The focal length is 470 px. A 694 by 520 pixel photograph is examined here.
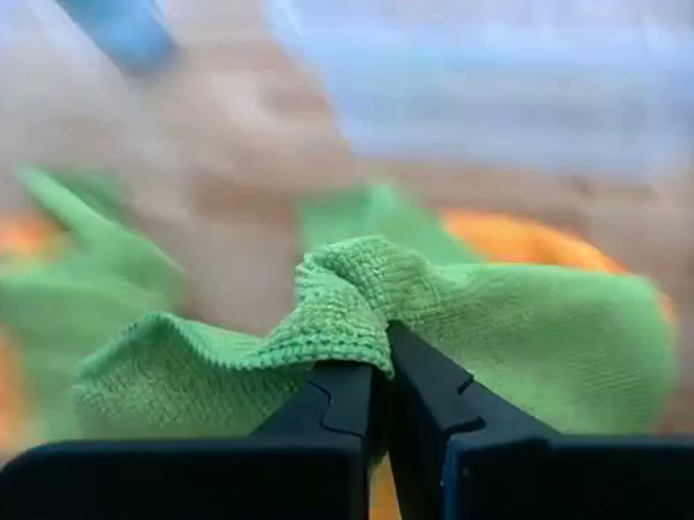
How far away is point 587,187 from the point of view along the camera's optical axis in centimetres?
33.3

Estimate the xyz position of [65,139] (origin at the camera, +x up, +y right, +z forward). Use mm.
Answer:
(105, -244, 398)

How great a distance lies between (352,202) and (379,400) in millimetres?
272

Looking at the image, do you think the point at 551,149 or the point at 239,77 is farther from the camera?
the point at 239,77

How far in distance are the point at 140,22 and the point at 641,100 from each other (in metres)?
0.380

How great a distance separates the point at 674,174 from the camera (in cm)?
32.8

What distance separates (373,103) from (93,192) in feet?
0.786

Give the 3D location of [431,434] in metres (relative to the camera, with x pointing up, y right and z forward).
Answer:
(-0.024, 0.012, 0.065)

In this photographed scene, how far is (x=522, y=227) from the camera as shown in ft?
1.085

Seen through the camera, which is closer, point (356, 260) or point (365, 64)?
point (356, 260)

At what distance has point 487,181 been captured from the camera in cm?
34.3

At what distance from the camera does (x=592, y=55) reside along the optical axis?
35.7cm

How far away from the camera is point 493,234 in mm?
327

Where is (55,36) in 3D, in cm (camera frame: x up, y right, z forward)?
(20.9, -27.3, 42.9)

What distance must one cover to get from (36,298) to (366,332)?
1.024ft

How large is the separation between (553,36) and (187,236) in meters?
0.323

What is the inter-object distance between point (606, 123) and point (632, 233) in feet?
0.274

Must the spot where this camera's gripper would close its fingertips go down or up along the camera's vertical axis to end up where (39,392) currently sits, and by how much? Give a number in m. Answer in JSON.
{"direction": "down", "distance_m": 0.072}

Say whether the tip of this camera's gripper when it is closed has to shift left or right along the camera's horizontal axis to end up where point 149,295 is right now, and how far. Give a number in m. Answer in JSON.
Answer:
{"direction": "left", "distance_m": 0.146}

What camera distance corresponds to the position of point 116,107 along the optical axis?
40.0 centimetres

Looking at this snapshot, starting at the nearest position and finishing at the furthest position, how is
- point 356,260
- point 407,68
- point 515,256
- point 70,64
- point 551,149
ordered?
point 356,260, point 515,256, point 551,149, point 407,68, point 70,64

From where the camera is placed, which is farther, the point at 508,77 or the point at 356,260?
the point at 508,77

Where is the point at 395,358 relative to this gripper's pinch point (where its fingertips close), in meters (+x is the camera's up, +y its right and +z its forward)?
(0.001, 0.001, -0.023)

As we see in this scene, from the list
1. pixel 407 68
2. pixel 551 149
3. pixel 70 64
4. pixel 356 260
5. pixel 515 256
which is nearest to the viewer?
pixel 356 260

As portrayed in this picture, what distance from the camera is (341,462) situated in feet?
0.113

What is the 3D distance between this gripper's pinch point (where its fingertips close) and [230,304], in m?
0.253

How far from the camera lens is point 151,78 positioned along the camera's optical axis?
402 mm
